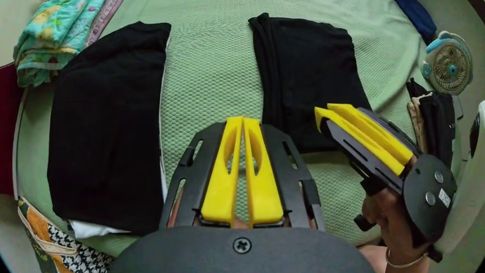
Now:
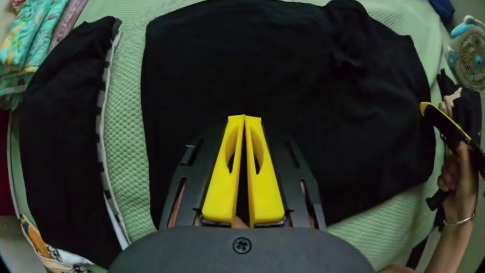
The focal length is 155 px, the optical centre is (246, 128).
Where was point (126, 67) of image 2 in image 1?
[181, 64]
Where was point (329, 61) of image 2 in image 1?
[318, 72]
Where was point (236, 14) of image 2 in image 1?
[260, 39]
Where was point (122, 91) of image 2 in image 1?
[179, 79]
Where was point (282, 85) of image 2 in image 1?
[289, 85]
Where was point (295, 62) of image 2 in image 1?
[297, 72]
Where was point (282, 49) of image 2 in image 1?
[289, 64]
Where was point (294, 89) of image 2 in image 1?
[297, 87]
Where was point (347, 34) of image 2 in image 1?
[330, 55]
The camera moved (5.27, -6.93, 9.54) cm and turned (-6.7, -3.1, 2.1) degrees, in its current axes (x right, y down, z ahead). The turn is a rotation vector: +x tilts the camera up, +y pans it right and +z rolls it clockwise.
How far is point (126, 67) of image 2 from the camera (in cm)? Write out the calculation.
Match in image 1: (181, 64)
Lens distortion: too large to triangulate
Depth ≈ 17.7 cm
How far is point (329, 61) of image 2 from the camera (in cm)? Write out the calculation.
Match in image 1: (318, 72)
Lens distortion: too large to triangulate
Depth ≈ 17.8 cm
